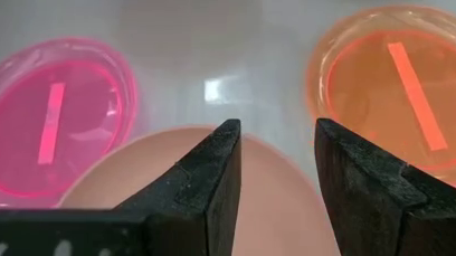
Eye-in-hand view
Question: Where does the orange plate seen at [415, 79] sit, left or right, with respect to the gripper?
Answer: right

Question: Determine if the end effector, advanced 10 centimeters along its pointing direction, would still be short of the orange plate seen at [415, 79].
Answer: Yep.

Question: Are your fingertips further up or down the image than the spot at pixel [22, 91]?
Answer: Down.

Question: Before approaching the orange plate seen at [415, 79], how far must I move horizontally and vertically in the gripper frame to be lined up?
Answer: 12.0 centimeters right and 4.3 centimeters down.

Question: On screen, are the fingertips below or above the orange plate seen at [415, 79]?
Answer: Below.

